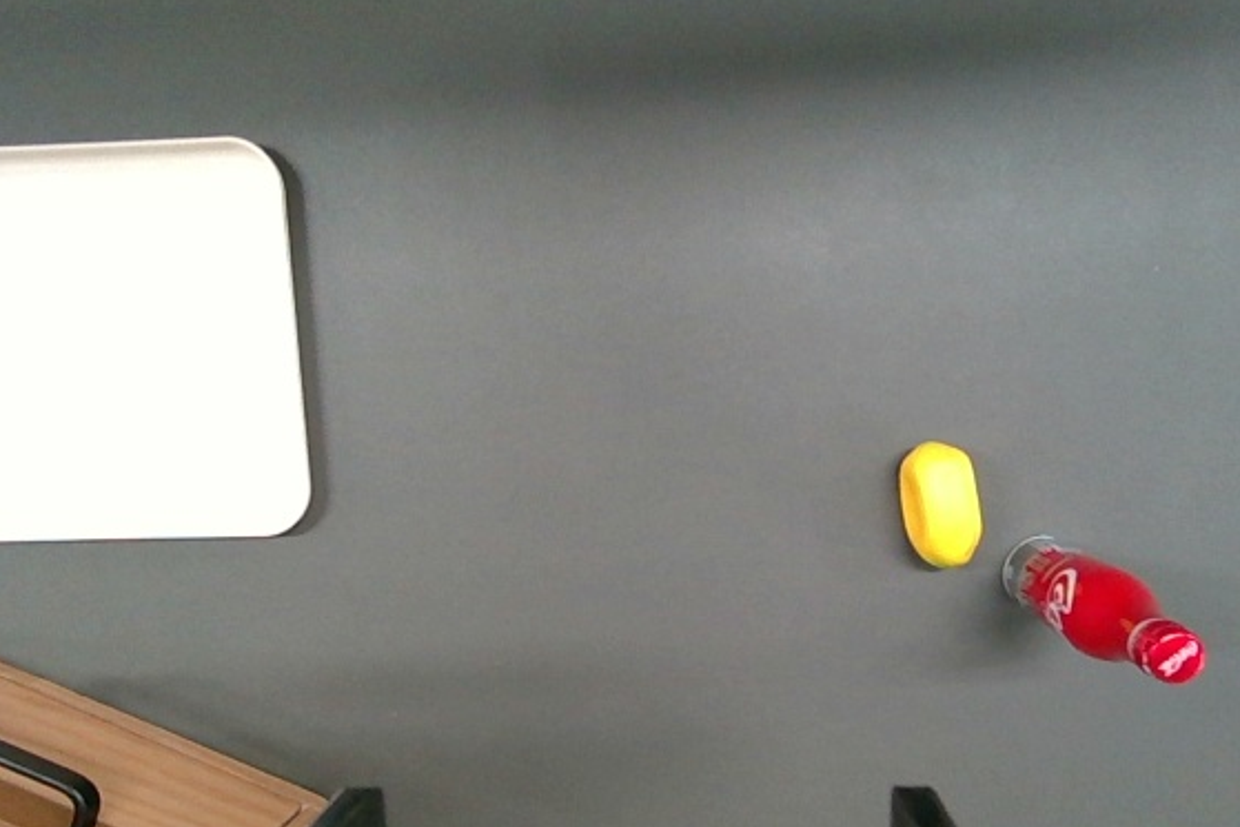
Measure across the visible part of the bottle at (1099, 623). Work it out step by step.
Actual span ≈ 4.9 cm
Opposite edges: (1085, 652), (1125, 573)
Apparent span = √((1125 - 1085)² + (652 - 573)²) = 89 px
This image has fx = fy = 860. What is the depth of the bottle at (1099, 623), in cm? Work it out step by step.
Distance from the camera = focal length · actual span / apparent span = 860 · 4.9 / 89 = 47.3 cm
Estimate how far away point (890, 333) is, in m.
0.568
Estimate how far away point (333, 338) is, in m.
0.583
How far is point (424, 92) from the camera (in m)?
0.562
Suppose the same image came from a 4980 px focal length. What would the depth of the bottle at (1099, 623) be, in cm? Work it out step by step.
Distance from the camera = focal length · actual span / apparent span = 4980 · 4.9 / 89 = 274.2 cm
